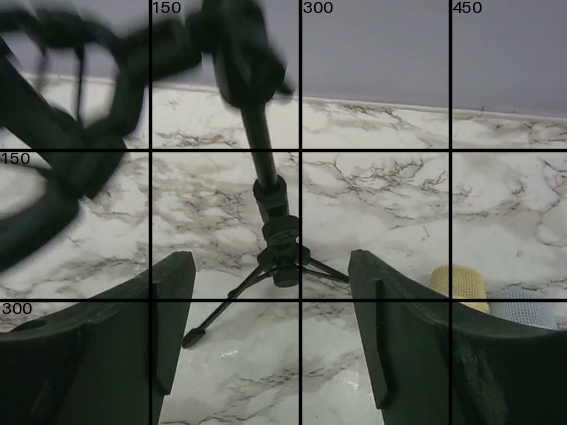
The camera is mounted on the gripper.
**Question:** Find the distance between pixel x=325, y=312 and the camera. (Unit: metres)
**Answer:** 0.316

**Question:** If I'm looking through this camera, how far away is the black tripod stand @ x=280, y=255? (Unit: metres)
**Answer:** 0.269

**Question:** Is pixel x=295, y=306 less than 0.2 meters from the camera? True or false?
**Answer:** False.

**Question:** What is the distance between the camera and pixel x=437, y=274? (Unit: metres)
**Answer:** 0.292

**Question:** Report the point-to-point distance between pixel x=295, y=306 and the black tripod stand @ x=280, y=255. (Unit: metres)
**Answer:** 0.074

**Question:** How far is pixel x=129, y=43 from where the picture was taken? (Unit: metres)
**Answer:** 0.137

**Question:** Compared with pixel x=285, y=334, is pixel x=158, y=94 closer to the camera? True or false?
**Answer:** False.

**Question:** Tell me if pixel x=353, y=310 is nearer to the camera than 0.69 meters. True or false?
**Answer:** True.

